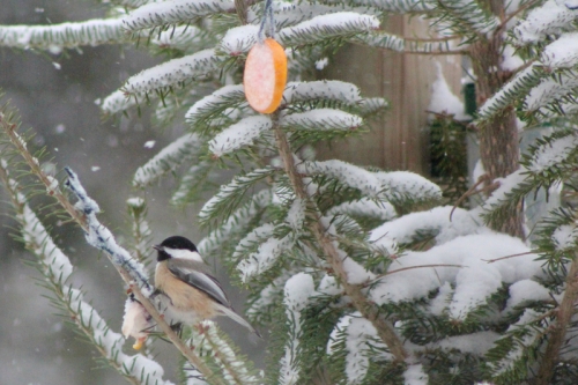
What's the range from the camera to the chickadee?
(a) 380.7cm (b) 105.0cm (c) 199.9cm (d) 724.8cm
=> (b)
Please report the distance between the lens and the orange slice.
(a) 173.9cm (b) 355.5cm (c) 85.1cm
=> (c)
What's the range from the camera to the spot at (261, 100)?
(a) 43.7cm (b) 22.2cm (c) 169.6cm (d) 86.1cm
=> (d)
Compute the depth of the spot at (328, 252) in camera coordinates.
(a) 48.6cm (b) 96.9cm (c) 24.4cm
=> (b)
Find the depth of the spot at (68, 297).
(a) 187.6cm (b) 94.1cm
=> (b)
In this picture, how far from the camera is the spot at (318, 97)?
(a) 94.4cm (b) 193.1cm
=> (a)
